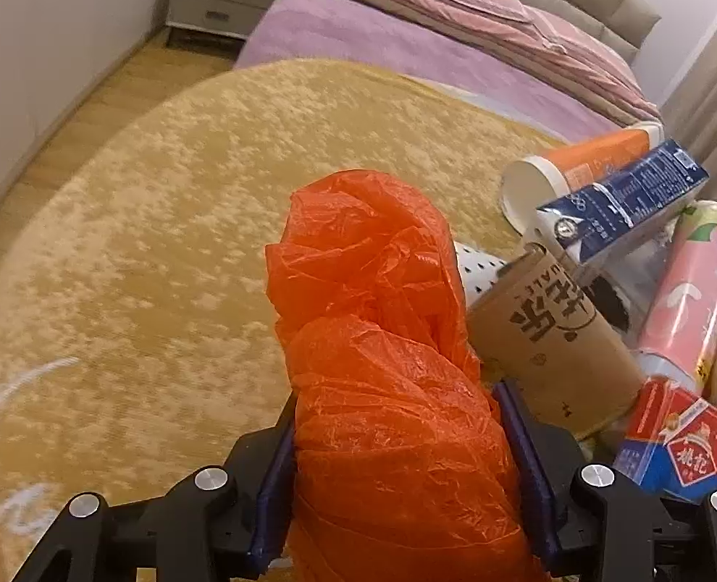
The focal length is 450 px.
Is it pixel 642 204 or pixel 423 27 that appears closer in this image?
pixel 642 204

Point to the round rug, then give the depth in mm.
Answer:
[154,266], 167 mm

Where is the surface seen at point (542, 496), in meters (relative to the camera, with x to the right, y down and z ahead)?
(0.033, 0.038, 0.071)

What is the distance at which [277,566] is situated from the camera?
11.6 centimetres

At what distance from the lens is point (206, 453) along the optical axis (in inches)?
5.19

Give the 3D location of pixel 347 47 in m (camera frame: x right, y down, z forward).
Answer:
(-0.036, -0.548, 0.901)

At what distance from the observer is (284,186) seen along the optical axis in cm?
22.2

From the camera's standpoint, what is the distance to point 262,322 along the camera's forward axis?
0.170 m

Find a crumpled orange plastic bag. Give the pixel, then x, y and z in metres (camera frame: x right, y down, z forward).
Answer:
(393, 418), at (0.006, 0.024, 0.083)

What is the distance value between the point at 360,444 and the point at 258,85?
0.263 meters

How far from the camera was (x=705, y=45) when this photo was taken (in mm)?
1805

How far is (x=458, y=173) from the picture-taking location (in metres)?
0.289

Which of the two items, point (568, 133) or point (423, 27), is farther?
point (423, 27)

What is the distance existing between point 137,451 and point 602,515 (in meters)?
0.129

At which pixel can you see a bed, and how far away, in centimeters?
(444, 42), 123.8 centimeters

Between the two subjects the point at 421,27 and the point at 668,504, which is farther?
the point at 421,27

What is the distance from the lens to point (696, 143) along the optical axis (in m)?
1.862

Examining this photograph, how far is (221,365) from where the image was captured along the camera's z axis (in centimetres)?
15.3

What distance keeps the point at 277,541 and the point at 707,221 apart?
0.897 ft

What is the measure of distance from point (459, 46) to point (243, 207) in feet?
4.465
